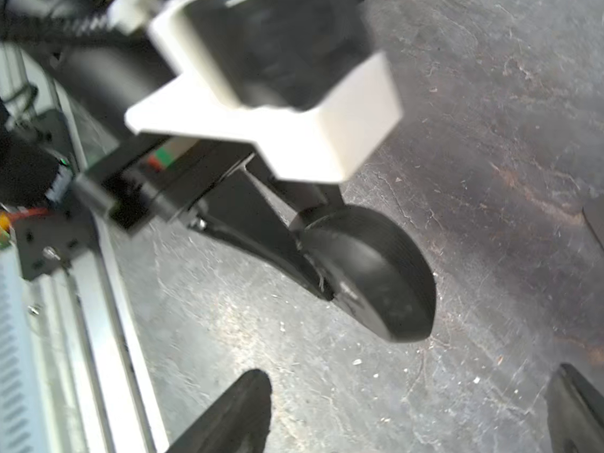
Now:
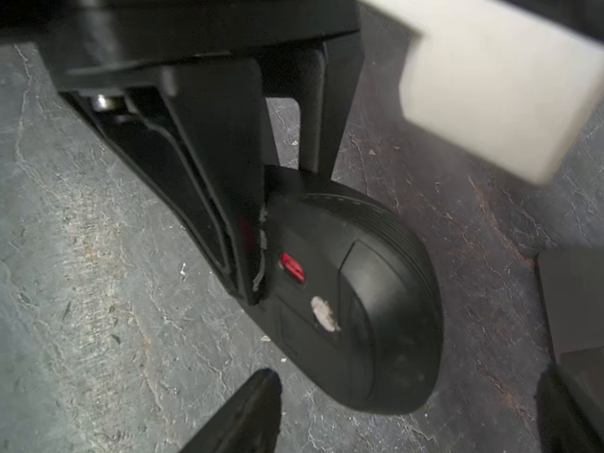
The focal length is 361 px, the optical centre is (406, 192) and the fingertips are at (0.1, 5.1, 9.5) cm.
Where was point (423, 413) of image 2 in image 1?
[511, 389]
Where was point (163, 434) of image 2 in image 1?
out of view
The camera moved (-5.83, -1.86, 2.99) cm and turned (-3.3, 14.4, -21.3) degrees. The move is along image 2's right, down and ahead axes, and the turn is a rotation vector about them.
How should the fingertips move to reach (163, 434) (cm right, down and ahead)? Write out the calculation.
Same point in image 1: out of view, so can't triangulate
Depth by eye ~ 22.9 cm
Right of the camera ~ -15.5 cm
Down from the camera ~ 14.4 cm
Offset = (right, down, depth) - fingertips = (-15.5, 14.4, 22.9) - (0.1, 5.1, 9.5) = (-15.6, 9.3, 13.4) cm
Between the fingers? no
